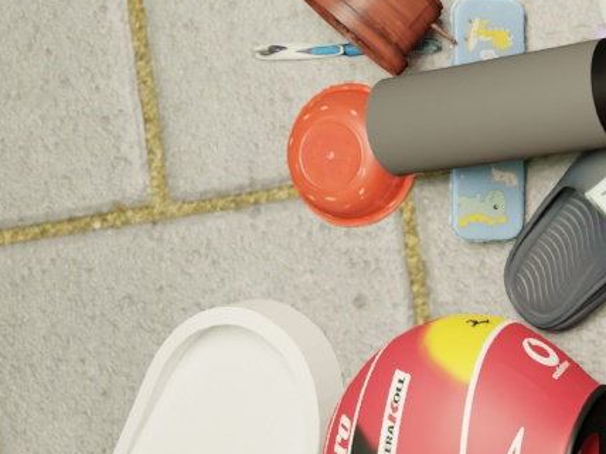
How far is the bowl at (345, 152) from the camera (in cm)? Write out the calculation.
Opposite edges: (315, 95), (374, 223)
True span ≈ 12.5 cm
Apparent span = √((374 − 315)² + (223 − 95)²) = 141 px
Focal length ≈ 1300 px
Depth = focal length × true span ÷ apparent span = 1300 × 12.5 ÷ 141 = 115.2 cm
